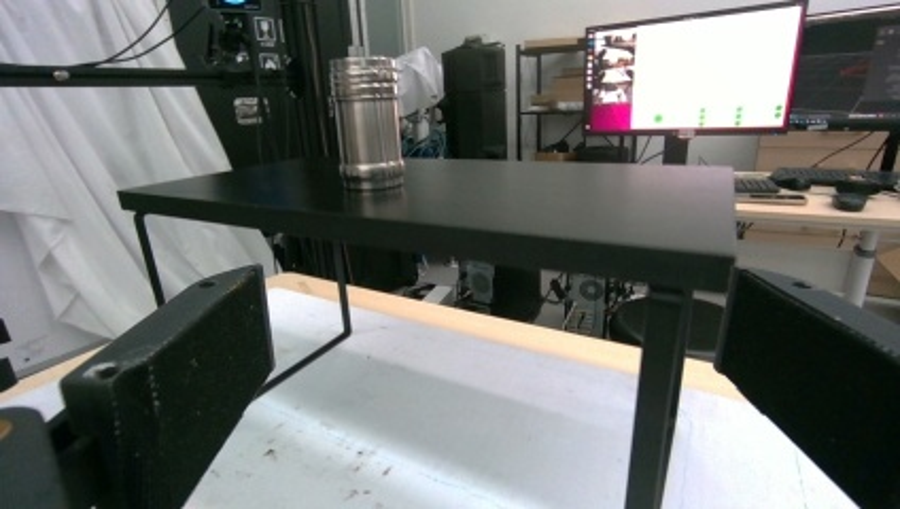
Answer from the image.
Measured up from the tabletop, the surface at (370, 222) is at 20.9 centimeters.
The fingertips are 22.1 centimeters off the tabletop.
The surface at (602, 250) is 20.8 centimeters above the tabletop.
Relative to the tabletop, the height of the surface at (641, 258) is 20.7 centimeters.
